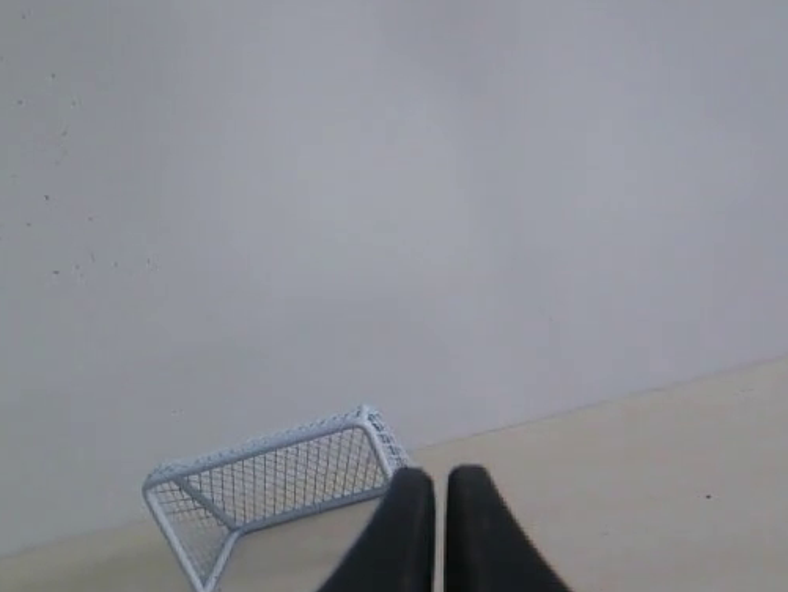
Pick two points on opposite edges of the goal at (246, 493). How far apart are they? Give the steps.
Physical size ≈ 21.6 cm
Opposite edges: (168, 540), (381, 415)
Size in pixels = sqrt((381 - 168)^2 + (540 - 415)^2) = 247 px
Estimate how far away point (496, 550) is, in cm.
9.0
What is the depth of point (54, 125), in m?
0.697
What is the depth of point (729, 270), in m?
0.692
